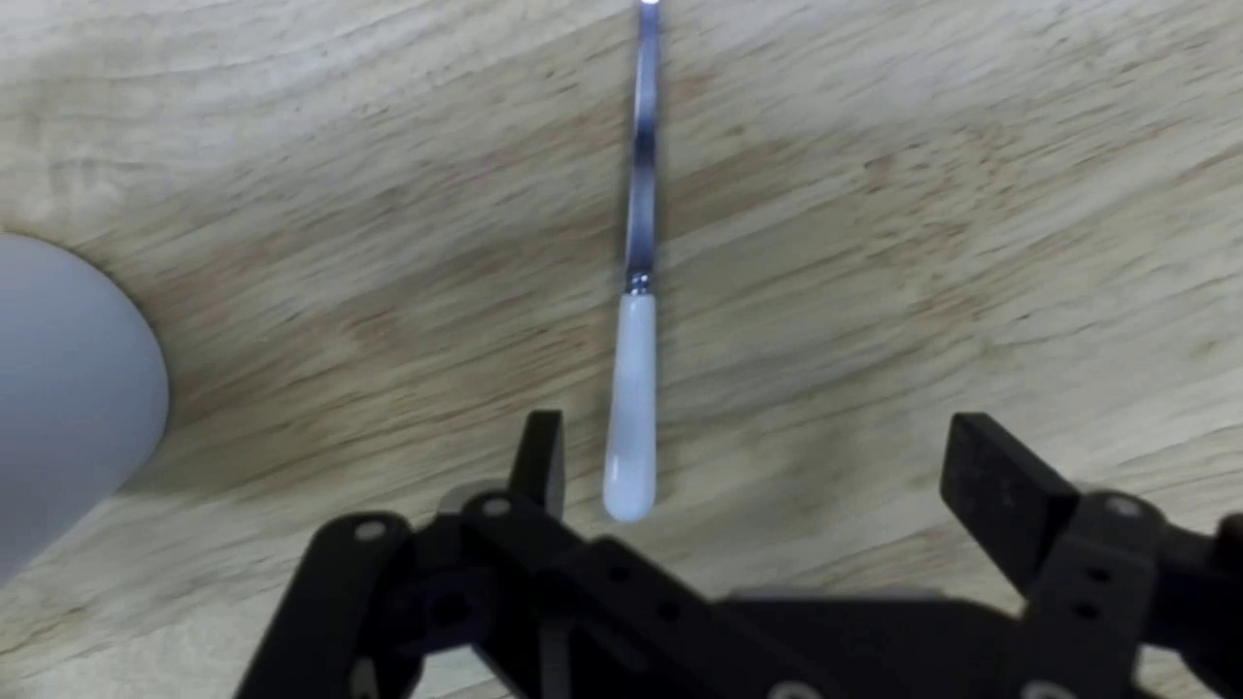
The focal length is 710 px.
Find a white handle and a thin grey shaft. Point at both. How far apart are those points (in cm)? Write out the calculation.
White handle: pixel (632, 420), depth ≈ 17.8 cm
Thin grey shaft: pixel (641, 221), depth ≈ 16.8 cm
Difference across the image ≈ 4.8 cm
Depth difference = 17.8 − 16.8 = 1.0 cm
Distance = √(difference across the image² + depth difference²) = √(4.8² + 1.0²) = 4.9 cm
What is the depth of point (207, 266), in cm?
17.0
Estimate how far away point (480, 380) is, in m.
0.181
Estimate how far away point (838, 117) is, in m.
0.165
